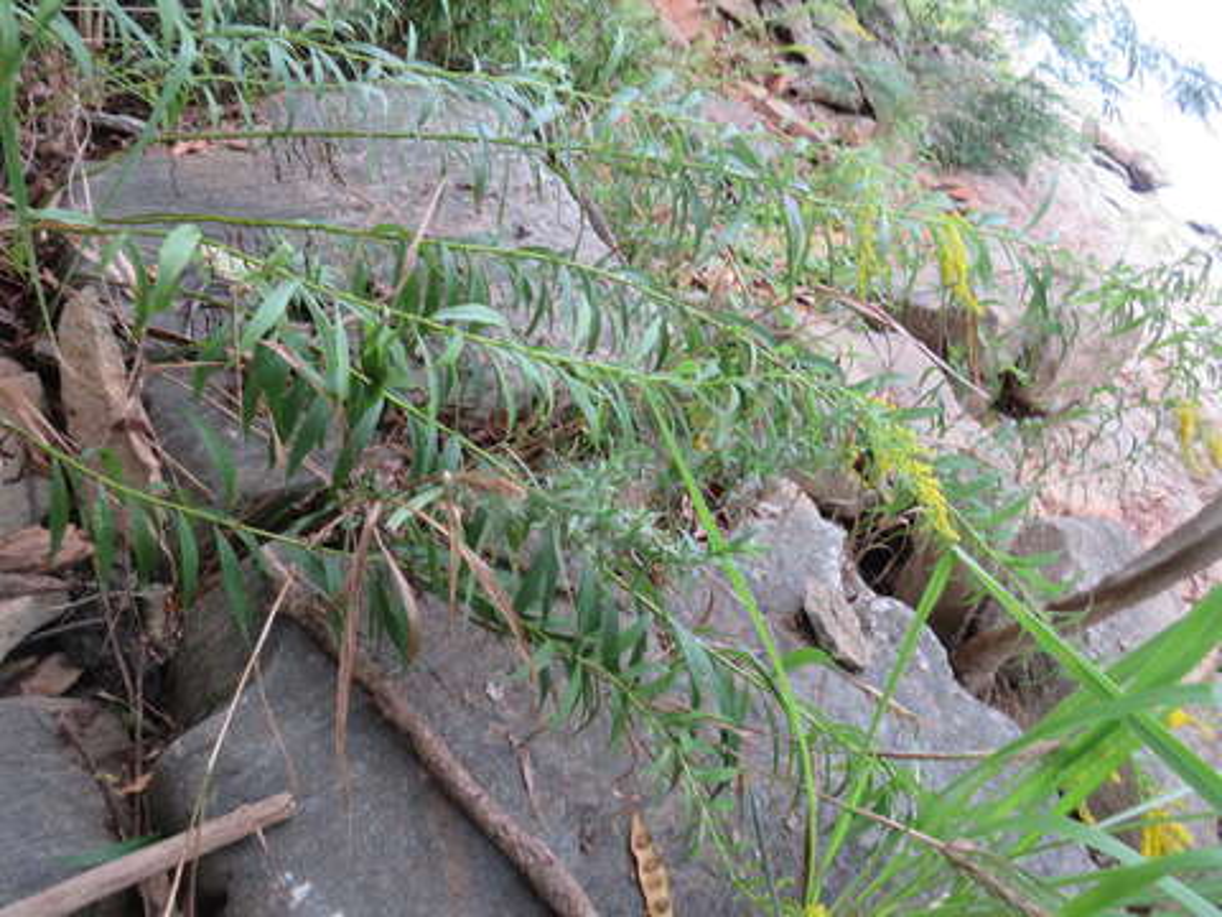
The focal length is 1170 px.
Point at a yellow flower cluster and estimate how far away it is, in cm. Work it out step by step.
Location: (912, 475)
Opposite edges: (882, 429), (958, 538)
Size in the image = √((958 - 882)² + (538 - 429)²) = 133 px
True size ≈ 10.0 cm
Depth = focal length · true size / size in the image = 1170 · 10.0 / 133 = 88.0 cm
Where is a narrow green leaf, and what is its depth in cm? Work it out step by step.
Location: (235, 587)
Opposite edges: (220, 531), (248, 638)
Size in the image = √((248 - 220)² + (638 - 531)²) = 111 px
True size ≈ 7.8 cm
Depth = focal length · true size / size in the image = 1170 · 7.8 / 111 = 82.2 cm
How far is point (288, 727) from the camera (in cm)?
93.6
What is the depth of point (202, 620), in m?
1.030
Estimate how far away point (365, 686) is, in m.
0.967
